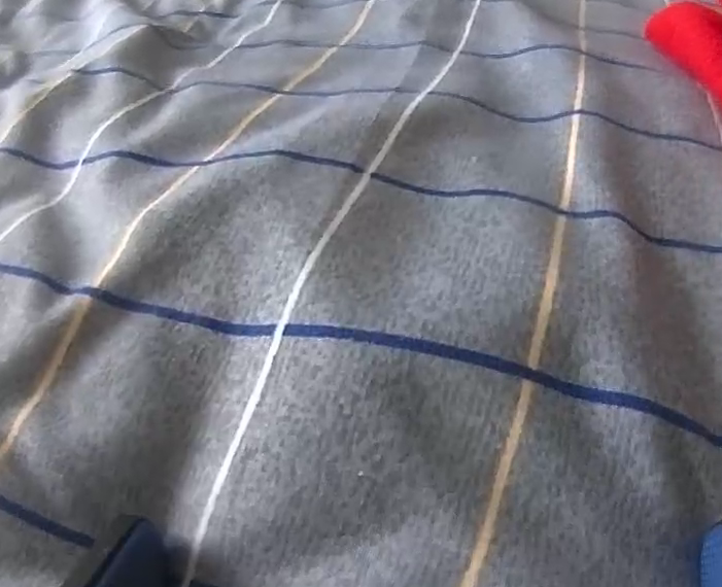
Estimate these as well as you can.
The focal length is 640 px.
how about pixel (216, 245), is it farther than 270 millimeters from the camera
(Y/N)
N
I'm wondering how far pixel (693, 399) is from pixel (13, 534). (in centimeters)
Roughly 12.4 centimeters in a straight line.
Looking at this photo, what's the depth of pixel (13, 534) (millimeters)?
I'd say 94 millimeters.
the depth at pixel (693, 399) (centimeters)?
Pixel (693, 399) sits about 10.2 centimeters away.
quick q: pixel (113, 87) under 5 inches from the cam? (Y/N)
N
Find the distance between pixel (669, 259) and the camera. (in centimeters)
About 13.1 centimeters from the camera.
